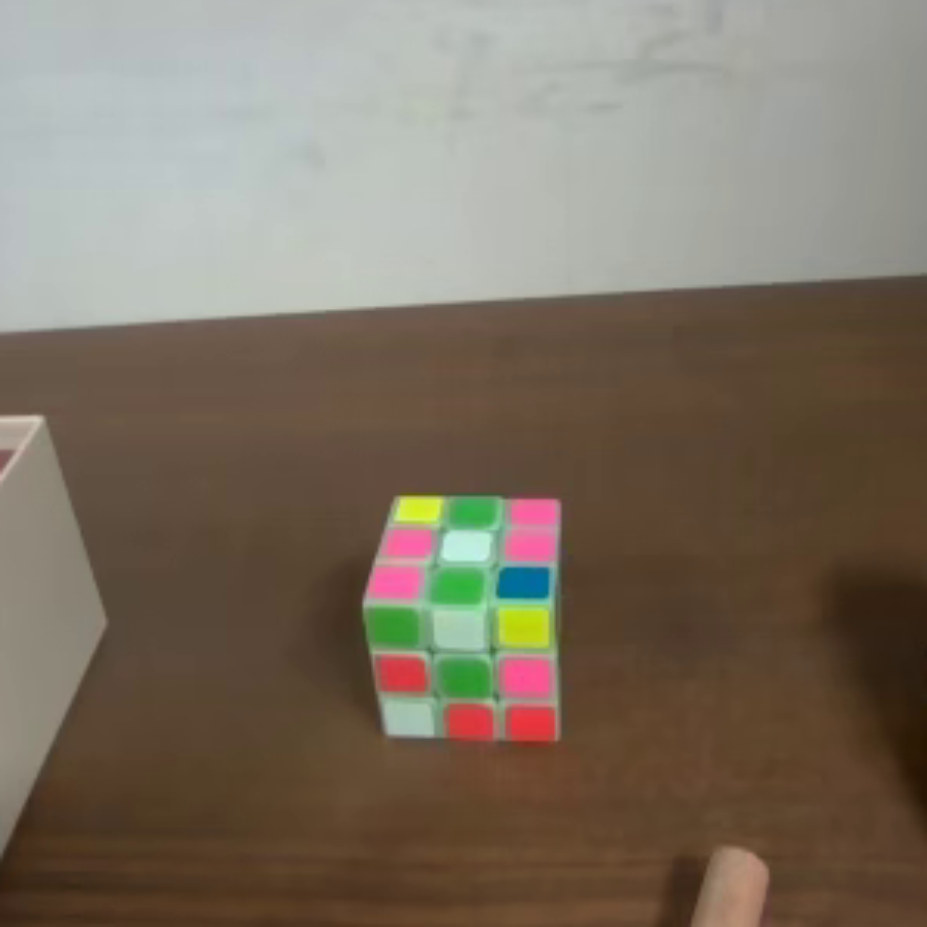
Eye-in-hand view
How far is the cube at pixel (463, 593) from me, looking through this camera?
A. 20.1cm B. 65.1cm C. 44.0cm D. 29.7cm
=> D. 29.7cm
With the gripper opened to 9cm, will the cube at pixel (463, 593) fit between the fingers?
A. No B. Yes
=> B. Yes
